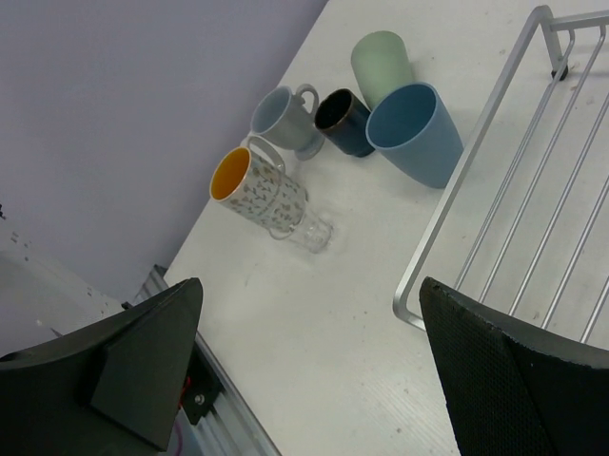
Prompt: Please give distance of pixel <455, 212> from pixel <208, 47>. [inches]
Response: Roughly 23 inches.

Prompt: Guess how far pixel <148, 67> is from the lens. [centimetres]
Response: I'd say 68 centimetres.

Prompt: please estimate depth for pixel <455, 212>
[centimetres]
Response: I'd estimate 40 centimetres.

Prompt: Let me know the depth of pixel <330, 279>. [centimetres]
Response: 48 centimetres or so.

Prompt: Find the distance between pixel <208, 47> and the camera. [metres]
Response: Maybe 0.73 metres.

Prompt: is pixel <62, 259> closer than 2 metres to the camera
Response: yep

